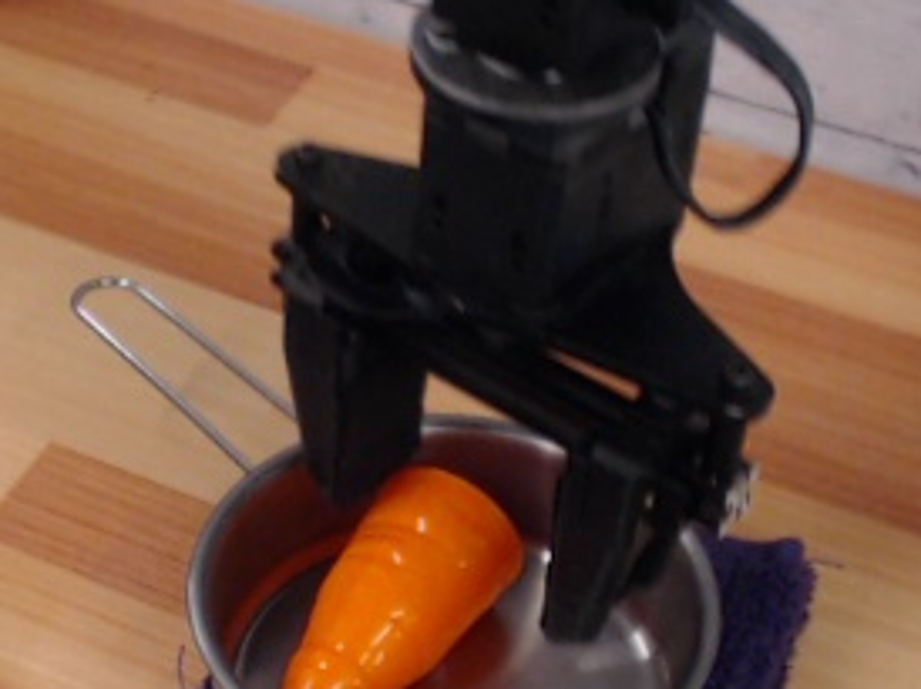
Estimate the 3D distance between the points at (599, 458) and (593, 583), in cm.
2.8
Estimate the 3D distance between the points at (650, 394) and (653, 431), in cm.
0.7
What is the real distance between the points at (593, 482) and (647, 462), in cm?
1.1
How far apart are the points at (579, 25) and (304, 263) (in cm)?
8.9
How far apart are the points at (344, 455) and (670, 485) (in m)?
0.075
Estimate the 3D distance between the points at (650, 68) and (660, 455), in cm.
6.5
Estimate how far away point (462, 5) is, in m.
0.315
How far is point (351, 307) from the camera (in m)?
0.371
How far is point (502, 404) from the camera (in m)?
0.365
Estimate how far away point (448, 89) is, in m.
0.313
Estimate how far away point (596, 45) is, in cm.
31.0
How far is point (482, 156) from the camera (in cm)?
32.8
